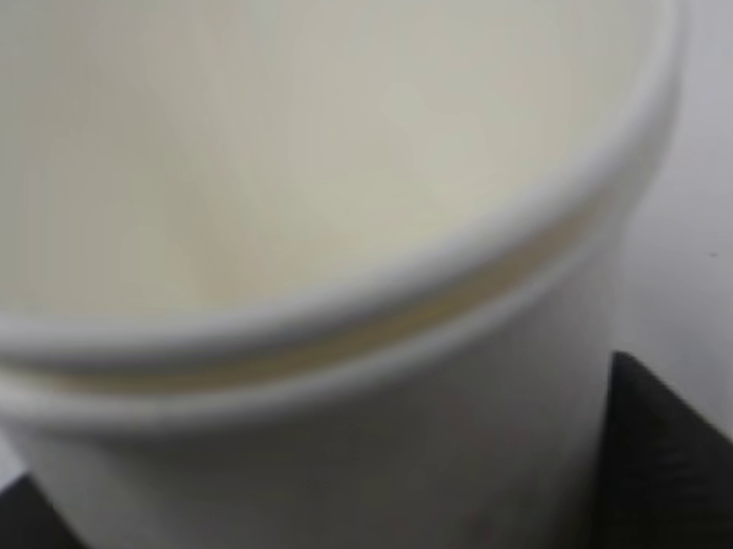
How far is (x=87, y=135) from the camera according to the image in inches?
3.91

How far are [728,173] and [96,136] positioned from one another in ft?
0.441

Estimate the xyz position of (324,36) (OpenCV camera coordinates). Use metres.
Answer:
(-0.005, -0.030, 0.107)

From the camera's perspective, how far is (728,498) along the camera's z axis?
8.2 cm

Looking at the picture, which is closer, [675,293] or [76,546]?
[76,546]

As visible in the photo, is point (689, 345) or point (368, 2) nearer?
point (368, 2)

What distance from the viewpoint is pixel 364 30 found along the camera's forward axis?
105mm

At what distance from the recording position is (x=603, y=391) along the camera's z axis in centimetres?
10.4

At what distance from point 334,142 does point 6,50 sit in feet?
0.139

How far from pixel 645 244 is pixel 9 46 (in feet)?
0.407

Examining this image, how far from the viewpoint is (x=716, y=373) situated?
146 mm

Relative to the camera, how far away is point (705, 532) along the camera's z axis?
8.0 cm

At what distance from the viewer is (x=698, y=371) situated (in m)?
0.147

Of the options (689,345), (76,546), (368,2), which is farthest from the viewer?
(689,345)

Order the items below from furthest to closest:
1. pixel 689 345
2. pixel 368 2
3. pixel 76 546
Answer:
pixel 689 345 > pixel 368 2 > pixel 76 546

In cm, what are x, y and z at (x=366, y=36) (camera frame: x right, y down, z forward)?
(0.0, -2.9, 10.5)

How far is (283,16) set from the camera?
10.6 cm

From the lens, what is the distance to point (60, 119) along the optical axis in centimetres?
9.6

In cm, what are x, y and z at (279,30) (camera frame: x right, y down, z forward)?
(-1.1, -3.0, 10.7)

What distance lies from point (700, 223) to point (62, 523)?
0.443ft

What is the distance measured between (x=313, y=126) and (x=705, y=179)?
0.103 metres
